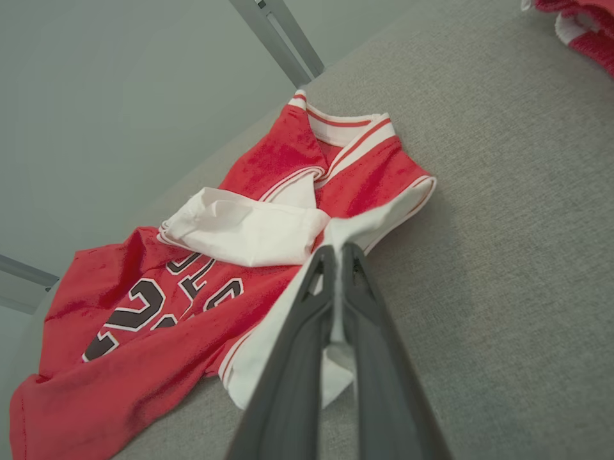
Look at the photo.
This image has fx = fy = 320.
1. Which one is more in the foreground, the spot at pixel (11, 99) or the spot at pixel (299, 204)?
the spot at pixel (299, 204)
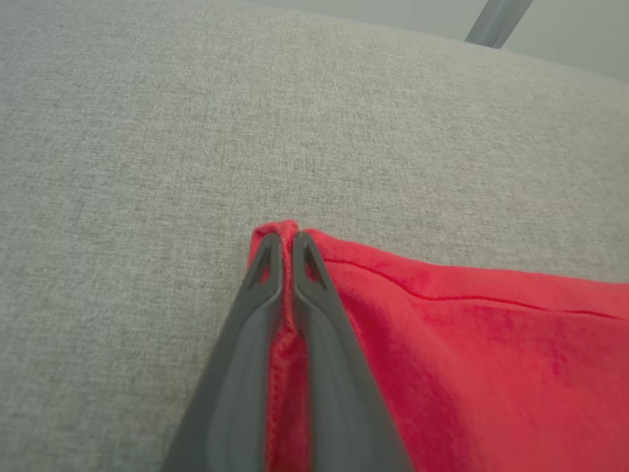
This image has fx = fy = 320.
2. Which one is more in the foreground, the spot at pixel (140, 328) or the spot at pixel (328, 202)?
the spot at pixel (140, 328)
